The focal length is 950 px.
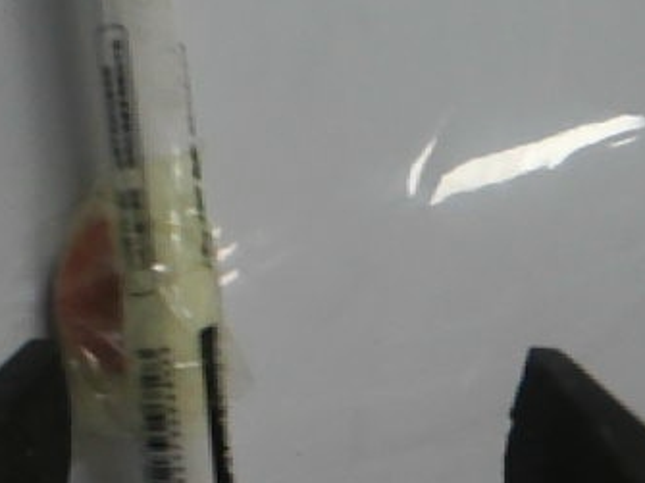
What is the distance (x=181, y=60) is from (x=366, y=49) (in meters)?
0.05

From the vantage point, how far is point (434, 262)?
0.20 m

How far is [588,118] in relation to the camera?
223 mm

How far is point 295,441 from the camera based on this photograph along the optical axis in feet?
0.60

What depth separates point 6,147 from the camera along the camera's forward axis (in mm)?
161

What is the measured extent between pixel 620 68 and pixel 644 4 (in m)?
0.02

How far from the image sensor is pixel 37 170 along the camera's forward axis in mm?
164

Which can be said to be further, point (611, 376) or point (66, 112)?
point (611, 376)

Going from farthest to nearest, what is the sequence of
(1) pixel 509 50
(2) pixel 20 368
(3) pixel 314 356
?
1. (1) pixel 509 50
2. (3) pixel 314 356
3. (2) pixel 20 368

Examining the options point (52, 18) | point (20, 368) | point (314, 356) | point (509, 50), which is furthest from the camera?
point (509, 50)

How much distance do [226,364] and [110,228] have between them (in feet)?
0.12

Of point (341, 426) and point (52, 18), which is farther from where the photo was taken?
point (341, 426)

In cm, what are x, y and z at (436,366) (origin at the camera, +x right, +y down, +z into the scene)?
(2.3, 2.5, 19.9)

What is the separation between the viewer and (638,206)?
22.9 centimetres

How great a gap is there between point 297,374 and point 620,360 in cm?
8.2

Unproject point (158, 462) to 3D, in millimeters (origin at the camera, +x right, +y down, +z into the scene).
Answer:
(-27, 36, 160)

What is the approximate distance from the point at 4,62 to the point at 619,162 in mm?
142

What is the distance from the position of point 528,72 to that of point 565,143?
0.02 meters

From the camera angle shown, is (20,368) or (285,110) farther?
(285,110)

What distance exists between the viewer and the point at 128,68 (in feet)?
0.50

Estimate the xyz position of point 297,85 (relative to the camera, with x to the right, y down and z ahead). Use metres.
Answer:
(-0.005, -0.031, 0.187)

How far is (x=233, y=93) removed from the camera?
0.592ft

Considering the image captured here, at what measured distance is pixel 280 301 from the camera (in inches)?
7.25
